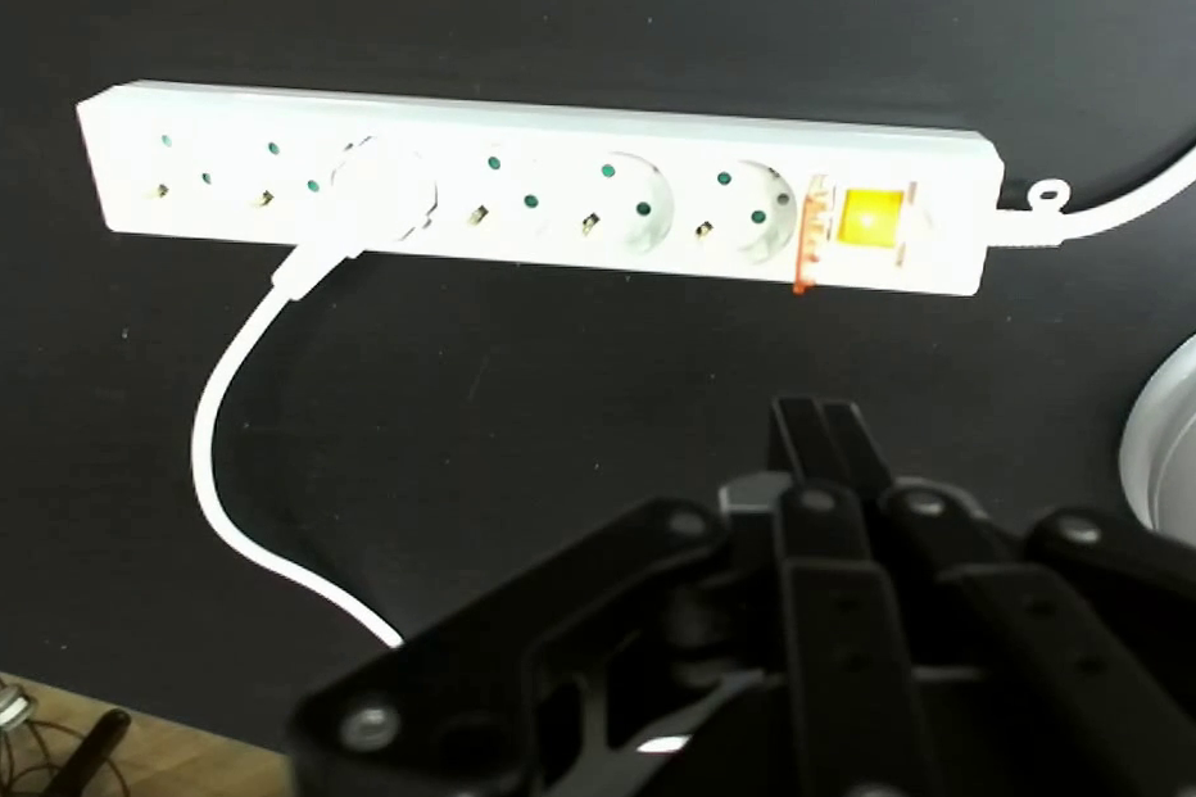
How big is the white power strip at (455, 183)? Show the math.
Physical size ≈ 32.4 cm
Edges: (91, 161), (990, 216)
Size in pixels = sqrt((990 - 91)^2 + (216 - 161)^2) = 901 px
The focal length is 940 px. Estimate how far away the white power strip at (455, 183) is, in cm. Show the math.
Depth = focal length * physical size / size in pixels = 940 * 32.4 / 901 = 33.8 cm
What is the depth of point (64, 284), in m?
0.415
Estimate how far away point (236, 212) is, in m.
0.360
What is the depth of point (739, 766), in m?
0.084
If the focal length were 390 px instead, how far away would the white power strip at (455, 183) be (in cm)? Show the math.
Depth = focal length * physical size / size in pixels = 390 * 32.4 / 901 = 14.0 cm
